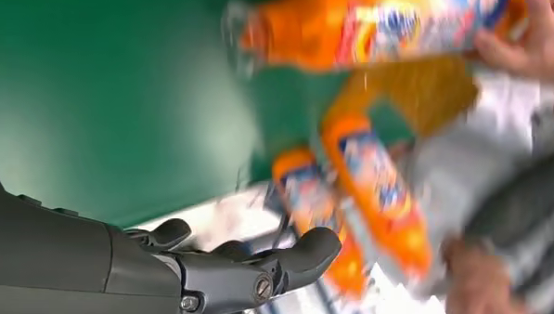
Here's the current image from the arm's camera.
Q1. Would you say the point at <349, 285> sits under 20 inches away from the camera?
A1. No

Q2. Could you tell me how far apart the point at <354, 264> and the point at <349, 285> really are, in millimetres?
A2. 34

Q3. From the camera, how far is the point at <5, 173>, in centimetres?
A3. 42.6

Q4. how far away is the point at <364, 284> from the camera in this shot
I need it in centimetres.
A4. 65.4

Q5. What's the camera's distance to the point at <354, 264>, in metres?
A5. 0.646

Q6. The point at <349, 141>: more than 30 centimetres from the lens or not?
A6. Yes

